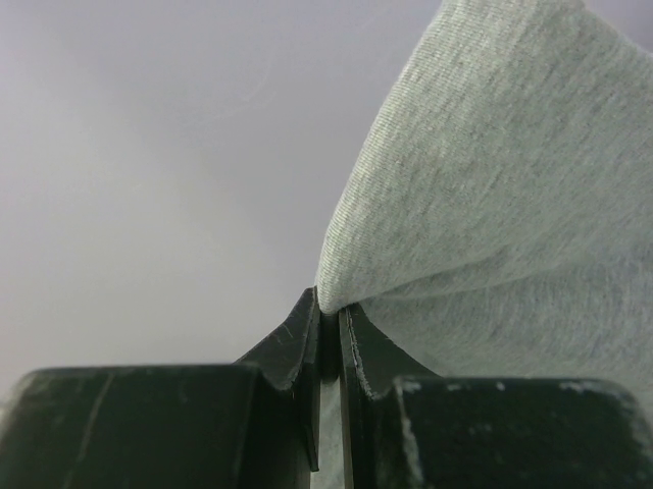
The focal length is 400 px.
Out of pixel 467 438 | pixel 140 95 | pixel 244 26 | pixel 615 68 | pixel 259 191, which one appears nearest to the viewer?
pixel 467 438

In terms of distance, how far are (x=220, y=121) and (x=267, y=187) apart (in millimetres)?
72

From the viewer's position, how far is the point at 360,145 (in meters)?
0.352

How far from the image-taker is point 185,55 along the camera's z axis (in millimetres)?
293

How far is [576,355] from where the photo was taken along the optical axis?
0.626 feet

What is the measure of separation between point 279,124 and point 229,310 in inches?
9.12

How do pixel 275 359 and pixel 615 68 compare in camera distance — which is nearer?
pixel 275 359

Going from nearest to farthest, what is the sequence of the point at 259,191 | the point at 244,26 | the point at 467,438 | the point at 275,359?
the point at 467,438, the point at 275,359, the point at 244,26, the point at 259,191

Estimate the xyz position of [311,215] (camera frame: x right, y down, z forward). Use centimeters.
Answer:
(-2.3, -3.5, 39.5)

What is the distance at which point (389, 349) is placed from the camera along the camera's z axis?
0.296 feet

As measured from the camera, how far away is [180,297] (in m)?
0.446

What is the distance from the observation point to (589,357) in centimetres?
19.2

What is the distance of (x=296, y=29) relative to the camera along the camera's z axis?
28.9cm

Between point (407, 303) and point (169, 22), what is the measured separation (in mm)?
256

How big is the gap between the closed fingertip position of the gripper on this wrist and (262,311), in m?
0.338

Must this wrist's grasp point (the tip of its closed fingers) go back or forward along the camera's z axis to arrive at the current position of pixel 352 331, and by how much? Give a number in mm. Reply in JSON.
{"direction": "back", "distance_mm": 47}

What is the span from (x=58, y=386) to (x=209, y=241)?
0.384m

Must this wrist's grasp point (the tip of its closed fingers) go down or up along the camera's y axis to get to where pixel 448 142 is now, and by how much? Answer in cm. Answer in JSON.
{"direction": "up", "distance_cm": 6.2}

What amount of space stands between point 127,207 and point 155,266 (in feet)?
0.240

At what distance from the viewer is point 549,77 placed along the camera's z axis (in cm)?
16.1

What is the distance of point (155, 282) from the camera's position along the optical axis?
1.405 feet

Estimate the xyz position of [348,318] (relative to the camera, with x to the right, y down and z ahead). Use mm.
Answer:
(4, 19, 113)

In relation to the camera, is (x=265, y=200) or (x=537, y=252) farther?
(x=265, y=200)

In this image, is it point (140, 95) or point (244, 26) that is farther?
point (140, 95)

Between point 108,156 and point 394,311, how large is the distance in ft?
0.944

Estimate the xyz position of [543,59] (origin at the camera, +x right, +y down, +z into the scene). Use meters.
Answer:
(0.083, -0.077, 0.159)

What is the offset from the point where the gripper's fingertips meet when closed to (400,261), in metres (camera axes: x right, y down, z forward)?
(0.029, -0.014, 0.019)
